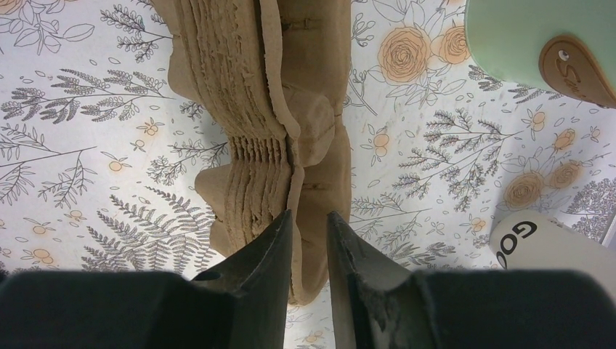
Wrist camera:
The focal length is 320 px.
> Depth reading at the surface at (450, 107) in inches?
9.9 inches.
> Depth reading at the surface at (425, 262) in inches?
12.7 inches.
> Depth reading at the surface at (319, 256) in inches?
8.2 inches.
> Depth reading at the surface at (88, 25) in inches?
7.7 inches.
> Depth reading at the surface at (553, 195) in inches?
12.0 inches.
